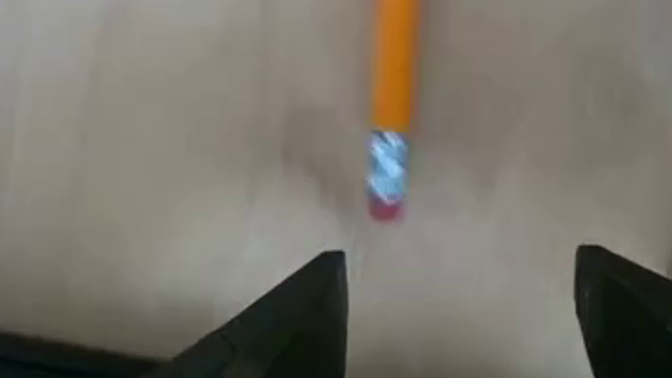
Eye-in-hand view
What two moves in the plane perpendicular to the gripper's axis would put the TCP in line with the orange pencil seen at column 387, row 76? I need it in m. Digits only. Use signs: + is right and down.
-0.012, -0.033

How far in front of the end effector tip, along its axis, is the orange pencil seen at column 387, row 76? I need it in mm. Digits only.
8

